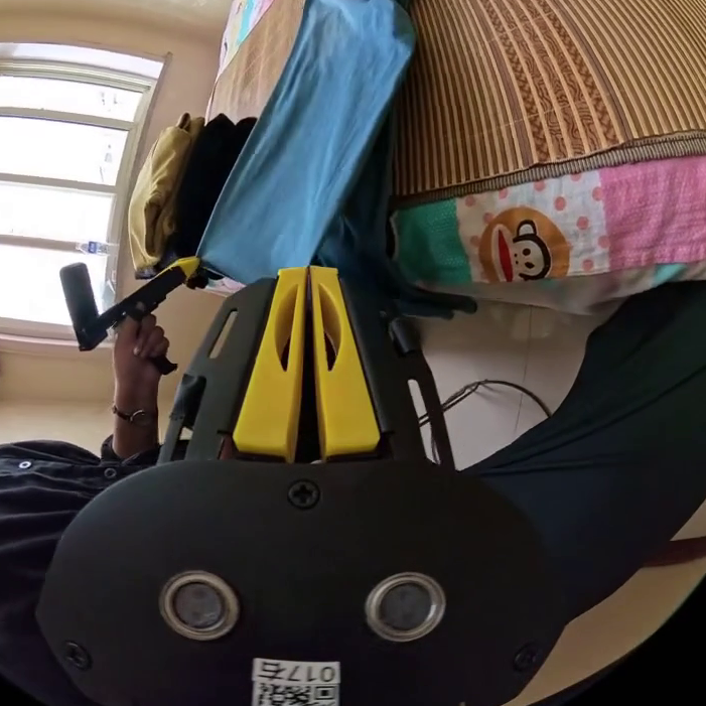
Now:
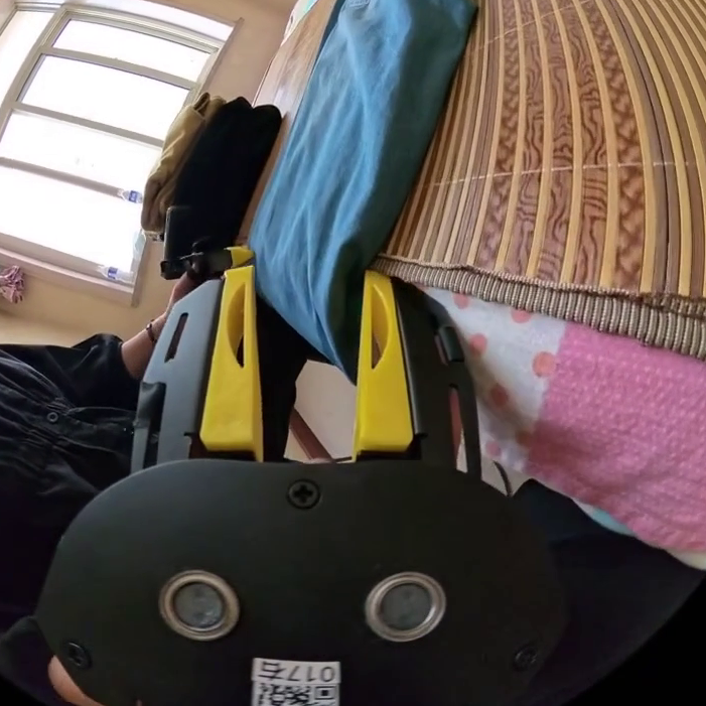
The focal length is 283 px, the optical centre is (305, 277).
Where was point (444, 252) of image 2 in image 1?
[516, 163]
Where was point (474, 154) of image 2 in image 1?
[510, 108]
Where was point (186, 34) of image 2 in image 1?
[116, 76]
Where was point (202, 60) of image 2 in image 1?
[136, 100]
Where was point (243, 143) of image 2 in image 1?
[234, 155]
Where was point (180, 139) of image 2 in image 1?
[172, 159]
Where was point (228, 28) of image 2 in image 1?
[158, 64]
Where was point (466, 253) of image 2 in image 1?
[532, 157]
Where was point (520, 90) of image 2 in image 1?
[524, 69]
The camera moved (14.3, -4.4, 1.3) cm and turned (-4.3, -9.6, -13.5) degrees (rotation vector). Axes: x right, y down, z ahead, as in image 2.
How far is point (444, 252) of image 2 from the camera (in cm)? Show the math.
Match in image 1: (516, 163)
Lens distortion: too large to triangulate
Depth ≈ 12.6 cm
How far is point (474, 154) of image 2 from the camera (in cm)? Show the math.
Match in image 1: (510, 108)
Lens distortion: too large to triangulate
Depth ≈ 12.1 cm
